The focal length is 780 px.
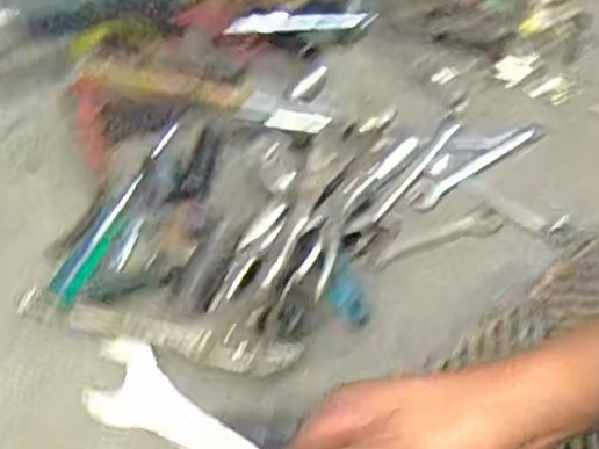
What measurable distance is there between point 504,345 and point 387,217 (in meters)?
0.154

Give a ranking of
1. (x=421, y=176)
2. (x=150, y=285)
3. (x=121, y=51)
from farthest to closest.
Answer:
1. (x=121, y=51)
2. (x=421, y=176)
3. (x=150, y=285)

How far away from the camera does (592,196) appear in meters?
0.670

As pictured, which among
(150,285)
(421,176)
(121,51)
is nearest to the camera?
(150,285)

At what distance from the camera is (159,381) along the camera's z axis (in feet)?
1.228

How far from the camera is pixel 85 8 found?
2.637ft

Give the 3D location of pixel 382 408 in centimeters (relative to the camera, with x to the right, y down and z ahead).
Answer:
(3.6, 7.9, 32.8)

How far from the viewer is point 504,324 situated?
0.597 meters

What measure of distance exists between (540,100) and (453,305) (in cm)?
24.7

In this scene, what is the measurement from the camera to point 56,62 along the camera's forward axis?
78.6 centimetres

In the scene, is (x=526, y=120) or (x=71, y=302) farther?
(x=526, y=120)

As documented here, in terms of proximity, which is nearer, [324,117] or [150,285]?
[150,285]

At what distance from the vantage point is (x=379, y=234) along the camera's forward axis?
2.174 ft

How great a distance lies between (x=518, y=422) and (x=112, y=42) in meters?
0.598

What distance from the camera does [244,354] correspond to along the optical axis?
0.585 m

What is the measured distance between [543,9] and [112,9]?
0.427 m

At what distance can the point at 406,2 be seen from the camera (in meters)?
0.820

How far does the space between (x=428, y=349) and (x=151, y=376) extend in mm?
286

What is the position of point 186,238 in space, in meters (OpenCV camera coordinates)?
(-0.089, 0.013, 0.663)

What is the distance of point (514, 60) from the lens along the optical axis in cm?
78.1

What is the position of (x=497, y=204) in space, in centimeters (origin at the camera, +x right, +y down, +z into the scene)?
(17.6, -1.8, 67.8)

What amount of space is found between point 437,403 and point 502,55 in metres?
0.547

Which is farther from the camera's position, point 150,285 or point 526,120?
point 526,120
